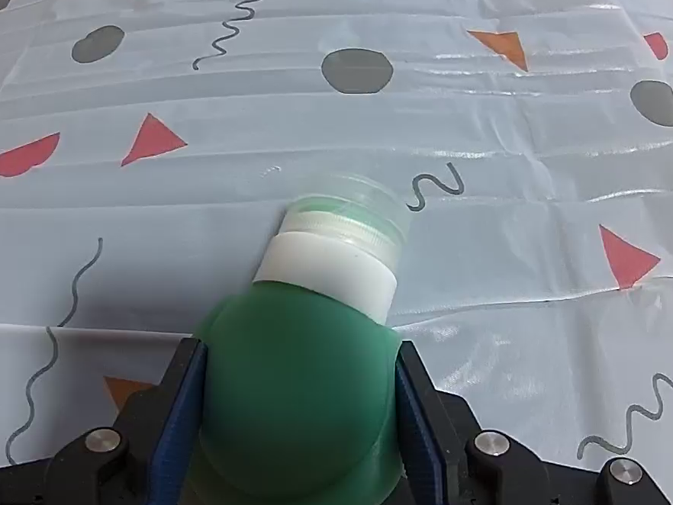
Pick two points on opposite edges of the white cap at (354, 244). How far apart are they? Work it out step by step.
Physical span ≈ 3.2 cm
Endpoints: (283, 220), (398, 260)
Apparent span = √((398 - 283)² + (260 - 220)²) = 122 px
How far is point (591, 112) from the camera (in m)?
0.17
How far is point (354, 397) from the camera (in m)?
0.10
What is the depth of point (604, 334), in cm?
12.5
